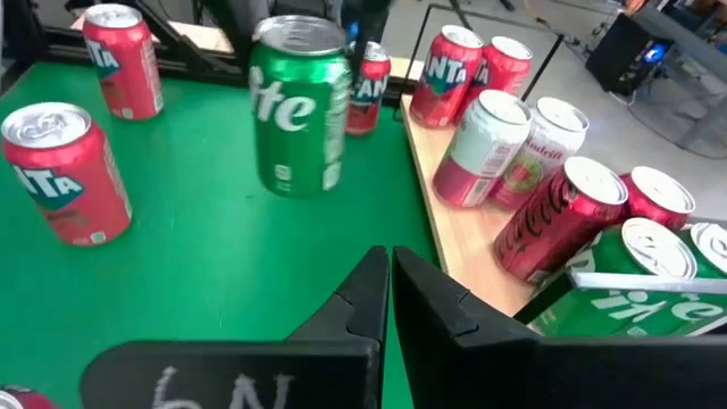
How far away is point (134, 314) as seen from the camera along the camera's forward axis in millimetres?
315

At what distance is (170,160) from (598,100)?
3257 mm

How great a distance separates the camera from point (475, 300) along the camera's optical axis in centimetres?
7.2

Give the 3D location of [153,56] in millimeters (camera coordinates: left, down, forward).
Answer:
(246, -172, 435)

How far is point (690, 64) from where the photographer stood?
299.2 centimetres

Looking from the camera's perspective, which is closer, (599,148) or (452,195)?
(452,195)

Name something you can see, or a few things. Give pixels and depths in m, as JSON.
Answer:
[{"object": "can", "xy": [298, 108], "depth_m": 0.229}]

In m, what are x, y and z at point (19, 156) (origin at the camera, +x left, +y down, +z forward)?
(0.246, -0.032, 0.263)

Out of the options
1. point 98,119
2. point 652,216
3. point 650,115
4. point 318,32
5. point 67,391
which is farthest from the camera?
point 650,115

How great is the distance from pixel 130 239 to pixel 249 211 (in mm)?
118

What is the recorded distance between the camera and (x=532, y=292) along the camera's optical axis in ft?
1.183

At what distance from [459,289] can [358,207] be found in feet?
1.232

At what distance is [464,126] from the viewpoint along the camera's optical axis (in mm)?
363

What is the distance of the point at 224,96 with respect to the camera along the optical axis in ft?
1.778

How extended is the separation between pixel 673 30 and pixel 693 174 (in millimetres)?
1270

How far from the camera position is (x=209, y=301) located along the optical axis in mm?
336

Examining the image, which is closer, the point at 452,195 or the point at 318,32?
the point at 318,32

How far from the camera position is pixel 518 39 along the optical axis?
331.8 centimetres
